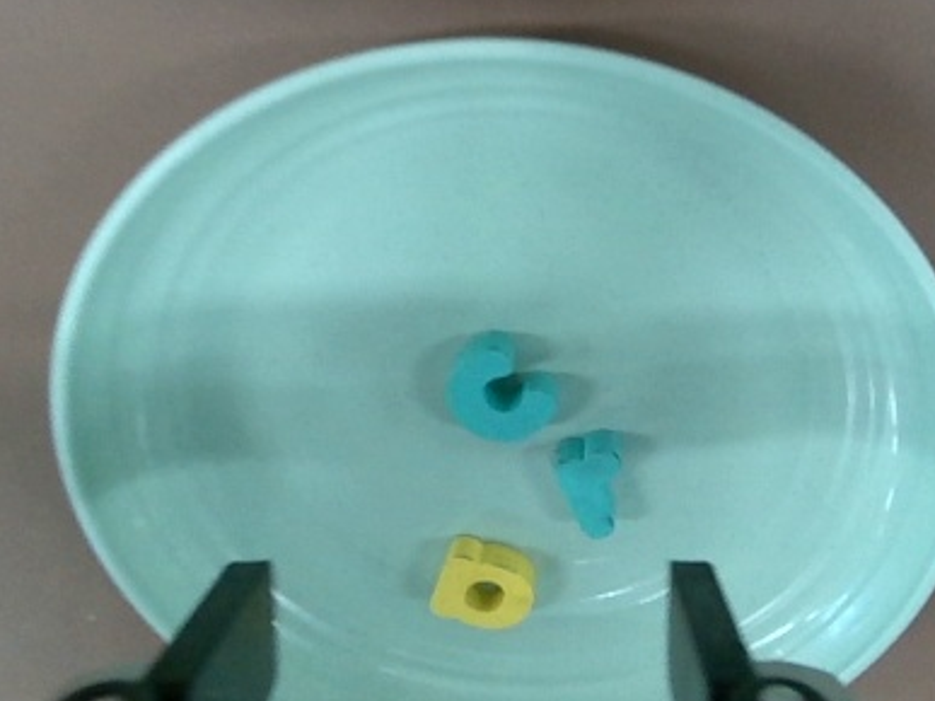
Going by the hand-eye camera, the hand must shift toward the green plate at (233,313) up.
I need to move sideways to line up with the green plate, and the move is 2 inches to the left.
The fingertips would draw even with the green plate after a forward move of 2 inches.
